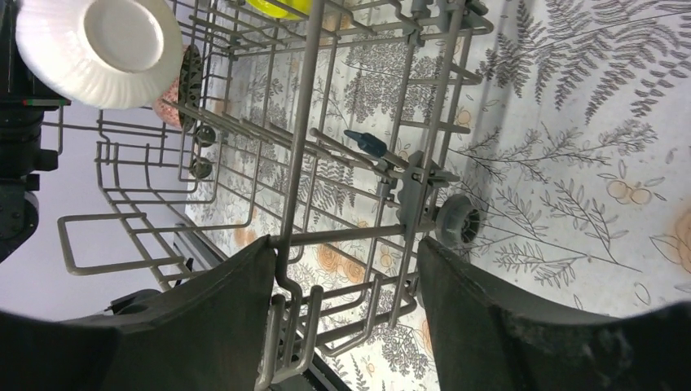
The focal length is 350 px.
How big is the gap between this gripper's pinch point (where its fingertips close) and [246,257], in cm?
4.8

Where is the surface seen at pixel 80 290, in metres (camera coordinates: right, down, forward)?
(-0.535, 0.181, 0.694)

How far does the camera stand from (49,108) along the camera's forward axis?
0.31 metres

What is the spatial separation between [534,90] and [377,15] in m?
0.17

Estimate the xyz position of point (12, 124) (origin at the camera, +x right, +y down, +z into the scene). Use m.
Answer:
(-0.308, -0.069, 0.320)

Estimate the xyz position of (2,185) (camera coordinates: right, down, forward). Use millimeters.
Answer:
(-332, -14, 334)

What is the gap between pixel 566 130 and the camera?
20.4 centimetres

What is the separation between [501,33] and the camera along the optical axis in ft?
0.77

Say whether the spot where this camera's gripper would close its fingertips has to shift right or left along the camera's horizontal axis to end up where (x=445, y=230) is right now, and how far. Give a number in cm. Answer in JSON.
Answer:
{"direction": "right", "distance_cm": 6.0}

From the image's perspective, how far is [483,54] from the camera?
0.24 metres

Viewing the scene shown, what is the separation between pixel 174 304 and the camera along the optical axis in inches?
3.06

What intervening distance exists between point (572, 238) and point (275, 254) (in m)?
0.17

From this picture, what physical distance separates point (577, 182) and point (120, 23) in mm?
334

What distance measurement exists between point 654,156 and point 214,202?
1.877 feet

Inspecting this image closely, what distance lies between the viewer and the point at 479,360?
79mm

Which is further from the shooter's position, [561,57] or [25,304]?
[25,304]

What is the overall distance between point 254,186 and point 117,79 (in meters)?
0.23

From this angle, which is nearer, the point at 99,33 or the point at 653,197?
the point at 653,197

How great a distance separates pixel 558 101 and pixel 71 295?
0.86 meters

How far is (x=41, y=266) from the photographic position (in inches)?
25.25

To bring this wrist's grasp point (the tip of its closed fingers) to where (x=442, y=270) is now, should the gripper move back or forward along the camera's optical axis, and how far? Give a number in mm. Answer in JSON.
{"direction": "back", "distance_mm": 39}

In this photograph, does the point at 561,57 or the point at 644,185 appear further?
the point at 561,57

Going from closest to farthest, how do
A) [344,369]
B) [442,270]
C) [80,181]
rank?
1. [442,270]
2. [344,369]
3. [80,181]

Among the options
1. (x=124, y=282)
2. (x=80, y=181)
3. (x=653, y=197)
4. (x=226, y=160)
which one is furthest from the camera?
(x=124, y=282)

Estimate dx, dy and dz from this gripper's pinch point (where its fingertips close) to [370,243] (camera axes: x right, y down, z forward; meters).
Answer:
(0.020, 0.020, 0.164)

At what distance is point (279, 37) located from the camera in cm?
44.3

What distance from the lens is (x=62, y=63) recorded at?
25.4 cm
